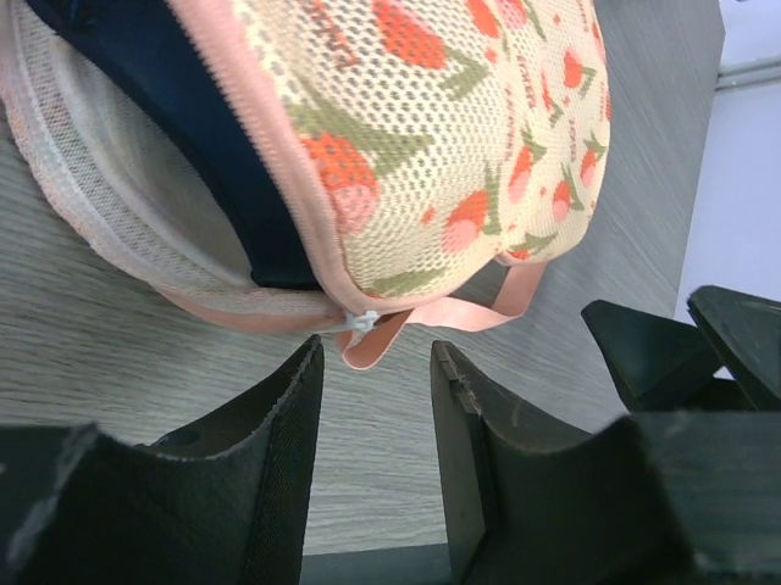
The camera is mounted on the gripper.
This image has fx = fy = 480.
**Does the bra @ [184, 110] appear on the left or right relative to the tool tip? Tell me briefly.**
Left.

